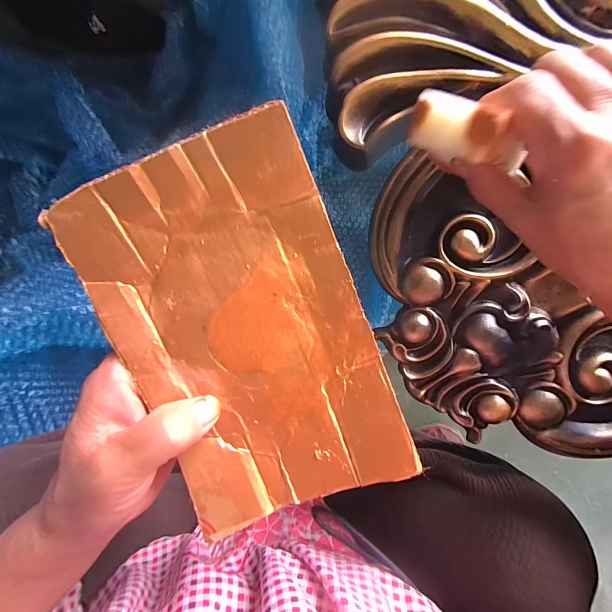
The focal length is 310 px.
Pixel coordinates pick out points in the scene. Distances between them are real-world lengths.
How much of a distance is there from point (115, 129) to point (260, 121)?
490 millimetres

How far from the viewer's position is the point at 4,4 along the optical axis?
17.23 inches

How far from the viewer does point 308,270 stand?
0.465ft

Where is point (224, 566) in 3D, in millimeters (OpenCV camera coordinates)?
(-63, 201, 241)

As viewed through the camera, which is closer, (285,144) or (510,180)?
(285,144)

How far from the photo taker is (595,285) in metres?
0.158

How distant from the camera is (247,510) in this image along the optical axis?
15.6 centimetres

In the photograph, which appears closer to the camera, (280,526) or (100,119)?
(280,526)

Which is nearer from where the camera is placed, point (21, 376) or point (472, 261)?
point (472, 261)

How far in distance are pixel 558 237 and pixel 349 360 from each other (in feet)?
0.401

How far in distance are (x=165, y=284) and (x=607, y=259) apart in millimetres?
208

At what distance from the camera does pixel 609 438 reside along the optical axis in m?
0.234

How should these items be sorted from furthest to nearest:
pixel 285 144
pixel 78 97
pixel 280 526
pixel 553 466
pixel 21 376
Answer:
1. pixel 553 466
2. pixel 78 97
3. pixel 21 376
4. pixel 280 526
5. pixel 285 144

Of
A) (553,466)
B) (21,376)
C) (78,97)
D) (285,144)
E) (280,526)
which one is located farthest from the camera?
(553,466)

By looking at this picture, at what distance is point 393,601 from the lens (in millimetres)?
205

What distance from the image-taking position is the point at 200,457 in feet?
0.511

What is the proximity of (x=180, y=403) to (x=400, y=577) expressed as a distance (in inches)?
8.28

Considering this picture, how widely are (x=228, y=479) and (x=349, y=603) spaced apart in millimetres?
114

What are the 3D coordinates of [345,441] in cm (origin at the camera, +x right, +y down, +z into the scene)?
(2.0, 6.6, 15.4)

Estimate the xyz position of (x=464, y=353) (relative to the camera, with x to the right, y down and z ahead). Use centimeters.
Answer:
(12.1, 3.6, 24.0)

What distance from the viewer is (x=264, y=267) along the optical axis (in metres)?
0.141

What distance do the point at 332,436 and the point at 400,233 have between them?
15.8 centimetres

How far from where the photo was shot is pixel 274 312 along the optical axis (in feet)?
0.477
